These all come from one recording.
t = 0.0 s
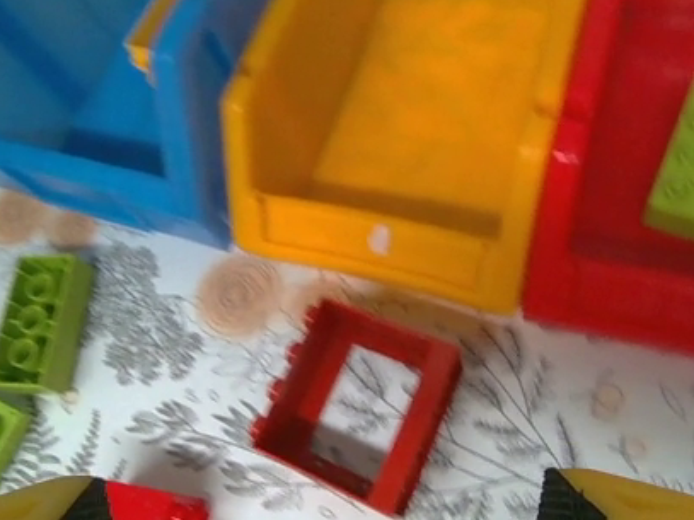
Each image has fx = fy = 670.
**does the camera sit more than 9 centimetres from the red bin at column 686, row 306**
Yes

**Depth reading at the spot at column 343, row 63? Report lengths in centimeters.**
32.1 centimetres

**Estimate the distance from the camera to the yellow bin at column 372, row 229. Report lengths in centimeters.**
25.6 centimetres

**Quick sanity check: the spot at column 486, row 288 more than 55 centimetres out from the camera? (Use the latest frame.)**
No

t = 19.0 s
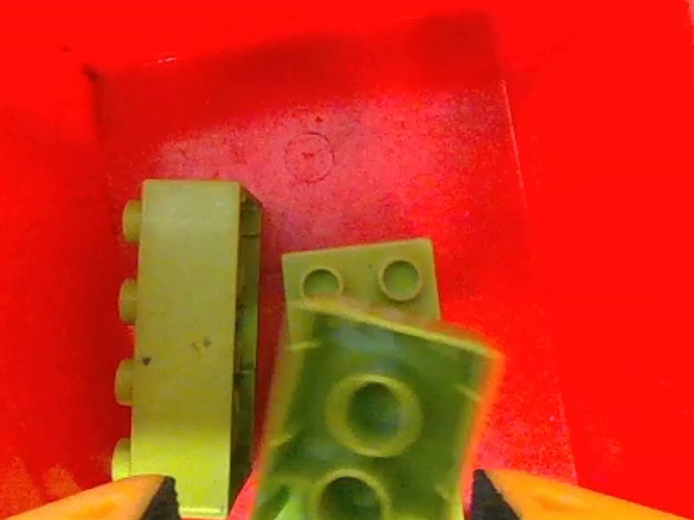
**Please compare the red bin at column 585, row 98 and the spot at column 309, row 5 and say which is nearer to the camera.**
The red bin at column 585, row 98

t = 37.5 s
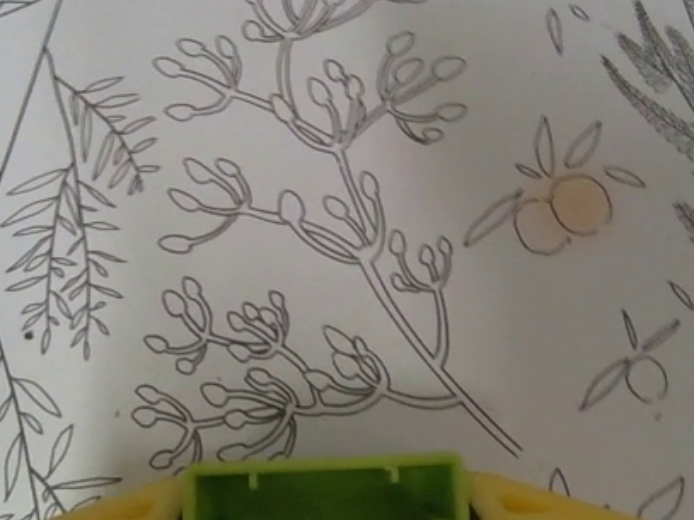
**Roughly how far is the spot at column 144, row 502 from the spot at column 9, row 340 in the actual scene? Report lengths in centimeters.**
3.9 centimetres

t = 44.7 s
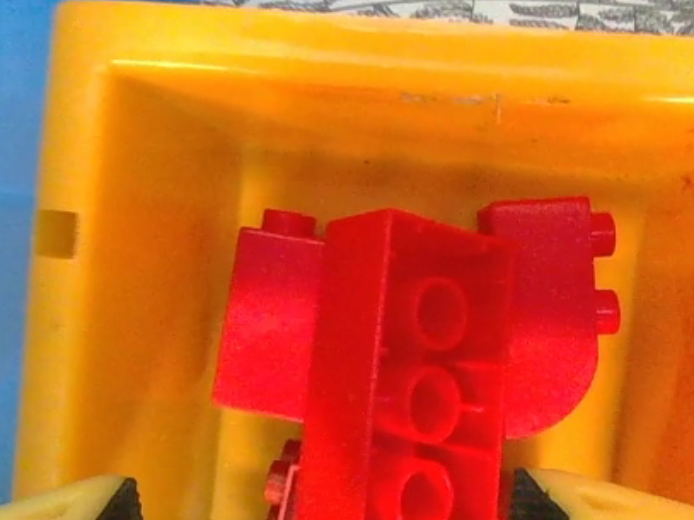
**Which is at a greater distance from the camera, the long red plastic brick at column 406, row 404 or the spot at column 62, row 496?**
The long red plastic brick at column 406, row 404

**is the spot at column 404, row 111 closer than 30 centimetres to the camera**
Yes

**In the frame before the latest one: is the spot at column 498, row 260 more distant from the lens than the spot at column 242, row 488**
Yes

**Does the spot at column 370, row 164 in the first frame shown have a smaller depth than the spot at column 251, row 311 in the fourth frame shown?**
No

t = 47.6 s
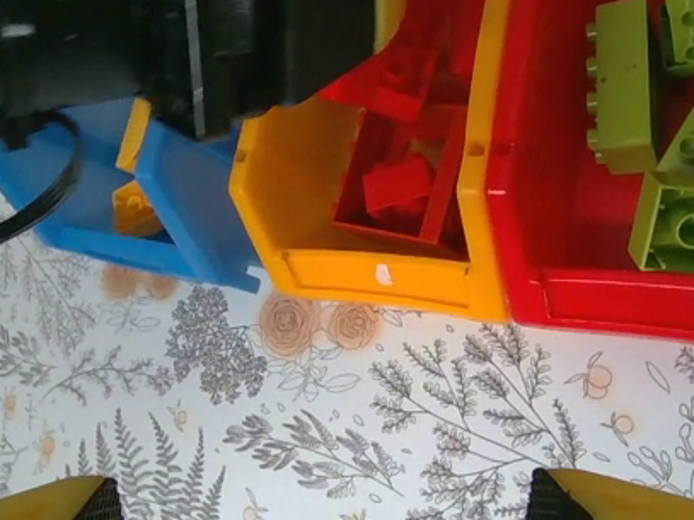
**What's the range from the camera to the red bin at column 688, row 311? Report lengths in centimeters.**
22.9 centimetres

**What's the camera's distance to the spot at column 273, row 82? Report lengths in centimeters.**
19.4 centimetres

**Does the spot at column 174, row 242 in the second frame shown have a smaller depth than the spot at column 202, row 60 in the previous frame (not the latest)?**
No

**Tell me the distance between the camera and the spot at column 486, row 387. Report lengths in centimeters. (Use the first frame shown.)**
26.7 centimetres

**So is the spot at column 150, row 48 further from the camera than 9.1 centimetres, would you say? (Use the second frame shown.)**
Yes

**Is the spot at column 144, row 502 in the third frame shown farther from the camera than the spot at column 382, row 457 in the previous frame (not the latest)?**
No

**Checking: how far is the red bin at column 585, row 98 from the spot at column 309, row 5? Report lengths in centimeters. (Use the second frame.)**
6.1 centimetres

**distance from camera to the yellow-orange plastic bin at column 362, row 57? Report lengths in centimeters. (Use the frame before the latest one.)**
9.0 centimetres

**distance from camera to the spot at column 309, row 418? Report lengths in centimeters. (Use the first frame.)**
27.5 centimetres

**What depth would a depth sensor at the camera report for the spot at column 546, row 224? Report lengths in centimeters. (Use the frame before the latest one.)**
13.3 centimetres

